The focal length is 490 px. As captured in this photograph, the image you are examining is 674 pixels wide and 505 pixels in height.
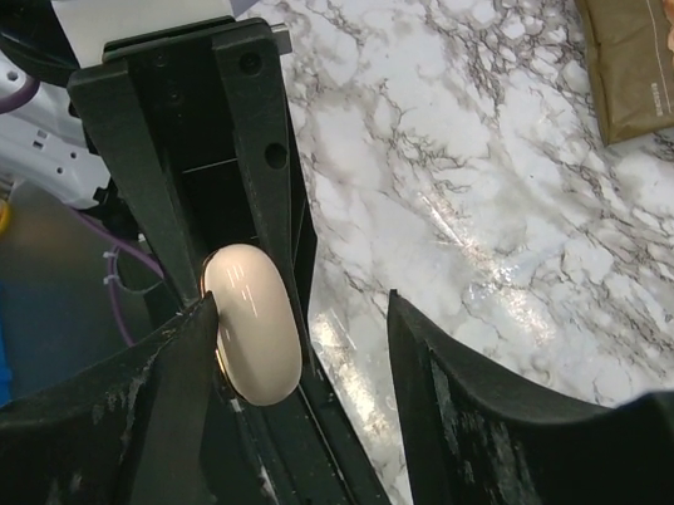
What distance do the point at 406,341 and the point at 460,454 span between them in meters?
0.044

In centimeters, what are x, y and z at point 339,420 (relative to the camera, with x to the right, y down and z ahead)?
(0.2, 15.8, 46.9)

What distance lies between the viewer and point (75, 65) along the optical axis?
22.9 cm

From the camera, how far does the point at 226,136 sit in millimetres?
194

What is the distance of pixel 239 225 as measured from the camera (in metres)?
0.221

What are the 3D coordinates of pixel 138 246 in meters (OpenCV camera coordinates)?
(-0.209, -0.006, 0.512)

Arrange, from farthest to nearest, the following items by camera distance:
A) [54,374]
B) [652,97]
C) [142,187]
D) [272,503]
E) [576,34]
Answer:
1. [54,374]
2. [576,34]
3. [272,503]
4. [652,97]
5. [142,187]

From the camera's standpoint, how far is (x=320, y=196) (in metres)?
0.549

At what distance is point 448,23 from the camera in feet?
1.842

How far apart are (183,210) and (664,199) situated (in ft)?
1.386

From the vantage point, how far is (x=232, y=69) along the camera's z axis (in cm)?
16.6

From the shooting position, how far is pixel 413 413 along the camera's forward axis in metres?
0.110

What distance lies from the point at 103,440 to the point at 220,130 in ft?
0.469

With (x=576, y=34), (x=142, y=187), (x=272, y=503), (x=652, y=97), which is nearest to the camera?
(x=142, y=187)

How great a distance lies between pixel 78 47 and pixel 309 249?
0.122 meters

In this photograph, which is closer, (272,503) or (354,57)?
(272,503)

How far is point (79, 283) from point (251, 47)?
565 millimetres

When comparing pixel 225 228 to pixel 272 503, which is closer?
pixel 225 228

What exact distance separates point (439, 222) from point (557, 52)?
21.7 cm

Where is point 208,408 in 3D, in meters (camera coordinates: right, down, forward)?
(-0.133, 0.162, 0.511)

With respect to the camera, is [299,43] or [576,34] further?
[299,43]

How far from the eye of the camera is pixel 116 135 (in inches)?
6.54

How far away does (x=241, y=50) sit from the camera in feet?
0.537
